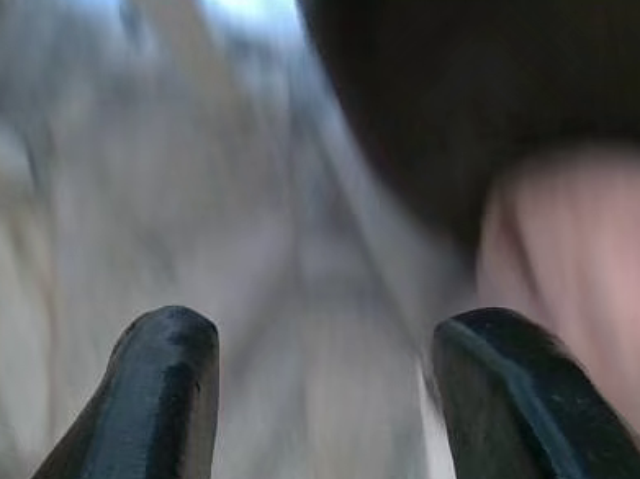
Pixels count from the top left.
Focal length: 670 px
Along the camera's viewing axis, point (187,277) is 0.750 meters out.
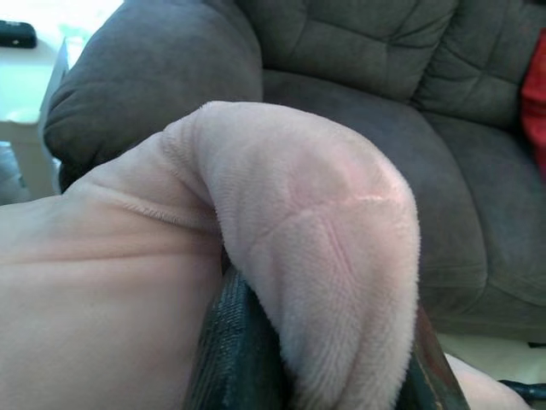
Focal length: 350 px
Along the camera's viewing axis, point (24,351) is 0.079 meters out.
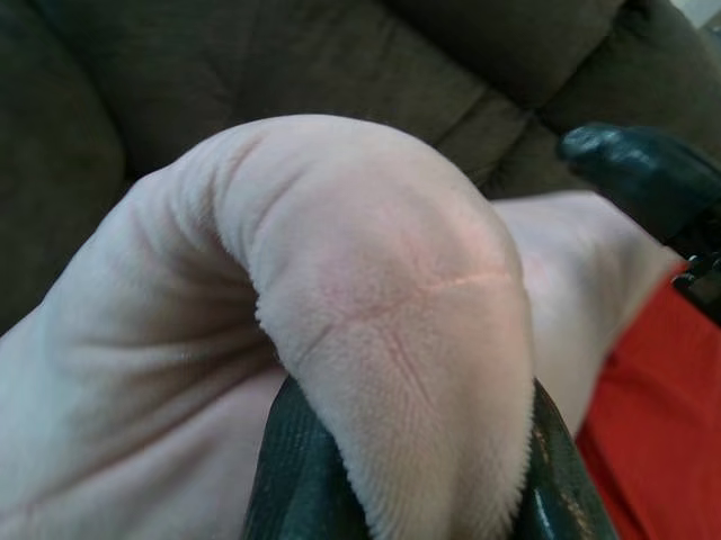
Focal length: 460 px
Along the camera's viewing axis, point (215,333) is 0.097 meters out.
